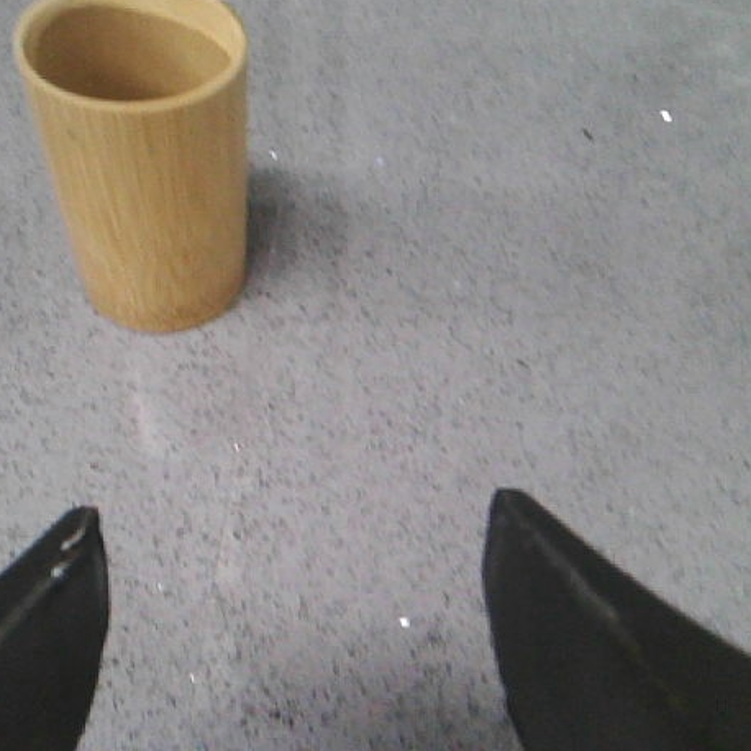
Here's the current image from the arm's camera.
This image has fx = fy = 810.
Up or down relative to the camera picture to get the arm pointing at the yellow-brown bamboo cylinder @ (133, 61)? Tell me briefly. Needs to go up.
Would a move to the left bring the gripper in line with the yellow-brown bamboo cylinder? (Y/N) Y
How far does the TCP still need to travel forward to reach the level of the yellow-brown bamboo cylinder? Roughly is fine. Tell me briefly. The yellow-brown bamboo cylinder: 24 centimeters.
